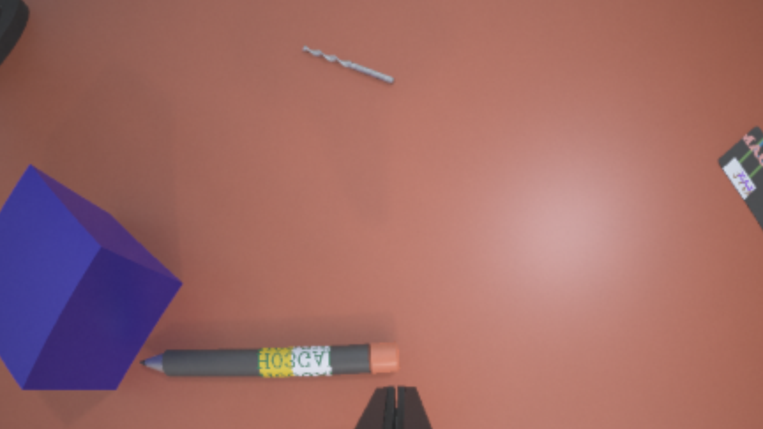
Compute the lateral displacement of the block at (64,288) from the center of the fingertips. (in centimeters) Maybe 11.3cm left.
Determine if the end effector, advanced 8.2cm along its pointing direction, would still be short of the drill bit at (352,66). Yep
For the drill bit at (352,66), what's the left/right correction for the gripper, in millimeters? Approximately 25mm left.
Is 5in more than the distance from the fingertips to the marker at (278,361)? Yep
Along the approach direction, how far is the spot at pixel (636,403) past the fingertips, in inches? About 1.7in, forward only.
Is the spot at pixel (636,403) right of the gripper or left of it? The spot at pixel (636,403)? right.
